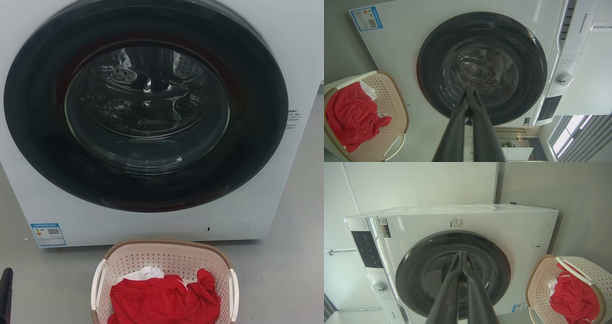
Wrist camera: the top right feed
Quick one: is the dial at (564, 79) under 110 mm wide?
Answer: yes
